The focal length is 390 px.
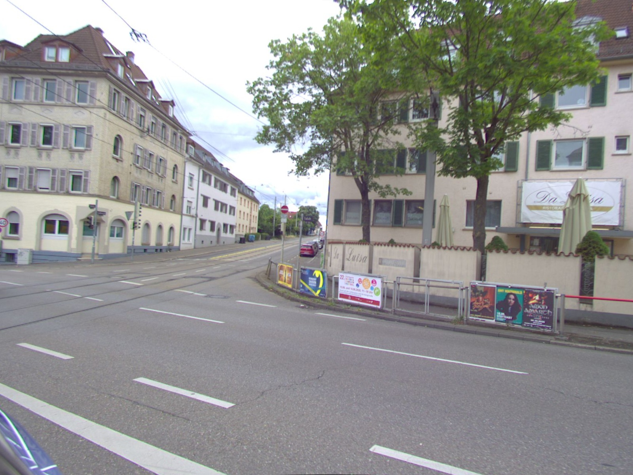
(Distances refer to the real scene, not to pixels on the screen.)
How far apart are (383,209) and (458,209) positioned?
21.6ft

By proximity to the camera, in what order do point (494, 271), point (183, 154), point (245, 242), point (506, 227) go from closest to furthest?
point (494, 271) < point (506, 227) < point (183, 154) < point (245, 242)

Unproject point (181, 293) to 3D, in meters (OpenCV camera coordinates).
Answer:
(-4.64, 1.88, 13.82)

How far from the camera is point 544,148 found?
62.4ft

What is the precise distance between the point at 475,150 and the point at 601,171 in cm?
1076

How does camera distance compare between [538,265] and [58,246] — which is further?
[58,246]

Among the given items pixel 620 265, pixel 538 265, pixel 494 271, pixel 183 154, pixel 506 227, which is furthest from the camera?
pixel 183 154

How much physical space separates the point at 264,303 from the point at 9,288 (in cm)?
822

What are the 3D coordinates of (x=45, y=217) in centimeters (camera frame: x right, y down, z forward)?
(-1922, -139, 2868)

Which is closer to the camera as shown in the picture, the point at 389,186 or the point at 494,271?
the point at 494,271

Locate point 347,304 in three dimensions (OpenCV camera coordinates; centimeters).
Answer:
(102, 211, 1286)

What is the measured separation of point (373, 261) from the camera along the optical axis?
51.3 ft

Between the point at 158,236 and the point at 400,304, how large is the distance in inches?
1227

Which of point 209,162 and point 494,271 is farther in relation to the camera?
point 209,162

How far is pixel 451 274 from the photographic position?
12.1 meters

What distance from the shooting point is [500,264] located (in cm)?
1102

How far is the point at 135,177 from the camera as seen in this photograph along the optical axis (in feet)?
110

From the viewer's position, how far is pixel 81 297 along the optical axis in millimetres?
11958

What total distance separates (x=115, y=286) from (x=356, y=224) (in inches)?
536

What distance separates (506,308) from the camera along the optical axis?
355 inches

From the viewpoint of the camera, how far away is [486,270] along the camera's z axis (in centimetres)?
1159

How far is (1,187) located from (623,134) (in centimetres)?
3818

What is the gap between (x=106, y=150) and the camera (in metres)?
29.1
